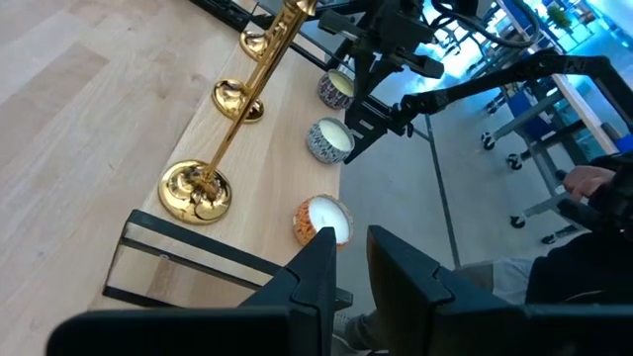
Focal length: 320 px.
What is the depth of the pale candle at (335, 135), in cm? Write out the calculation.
True size ~ 5.7 cm
Opposite edges: (320, 120), (351, 150)
Size in the image = sqrt((351 - 320)**2 + (150 - 120)**2) = 43 px
Distance from the camera = focal length * true size / size in the image = 320 * 5.7 / 43 = 42.4 cm
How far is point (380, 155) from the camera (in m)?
2.429
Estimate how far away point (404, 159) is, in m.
2.591
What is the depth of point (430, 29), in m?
0.388
